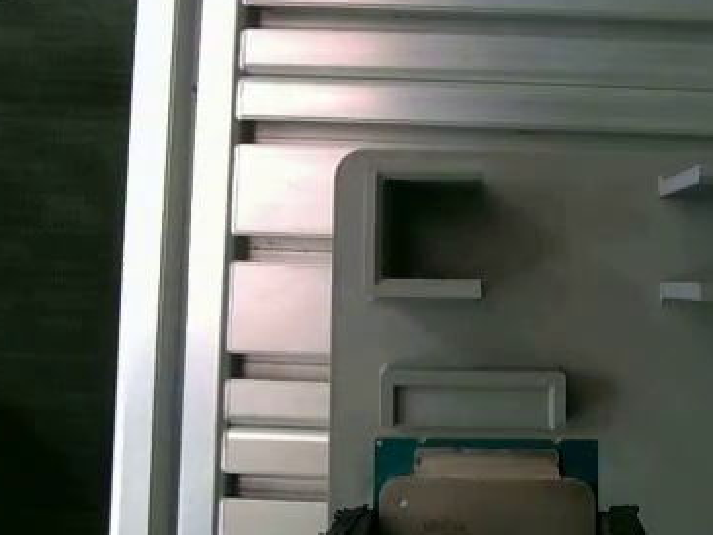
Straight-line distance, the square pocket at (426,233) to the flat grey plastic fixture plate at (694,397), in centimeters? Format: JSON
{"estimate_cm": 10.2}
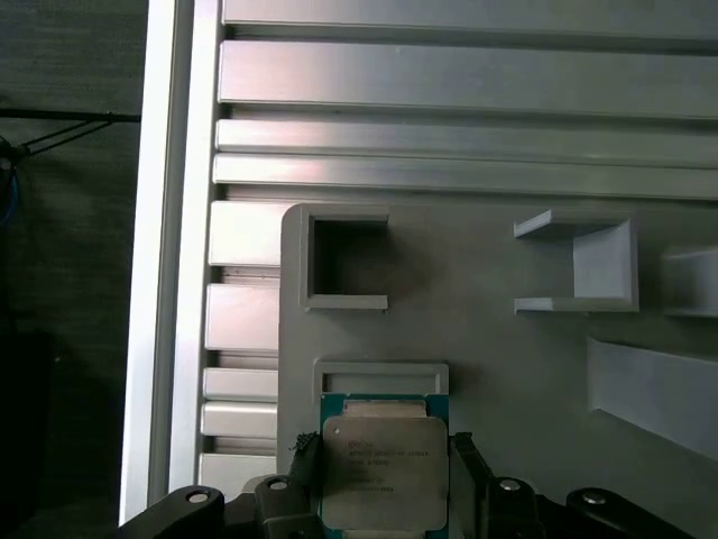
Straight-line distance, the cpu at (384,478) to pixel (609,349), in centimeters? Format: JSON
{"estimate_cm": 11.3}
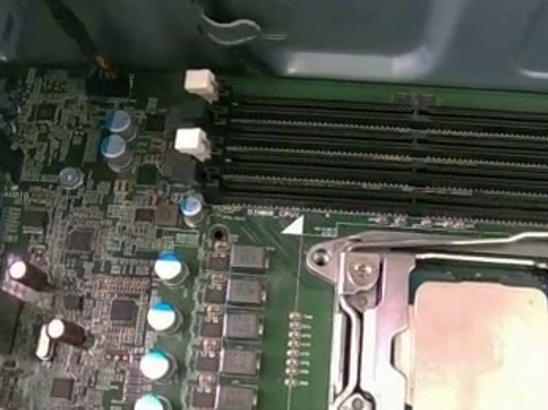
Straight-line distance, pixel (403,85) to pixel (382,231), in centimeters? Format: JSON
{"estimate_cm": 5.2}
